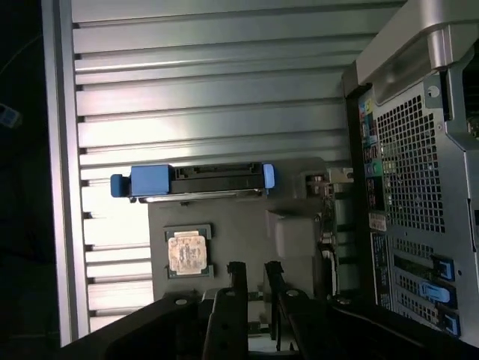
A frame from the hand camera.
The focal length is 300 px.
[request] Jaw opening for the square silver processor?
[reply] around 4.3 centimeters
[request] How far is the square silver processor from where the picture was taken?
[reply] around 33.6 centimeters
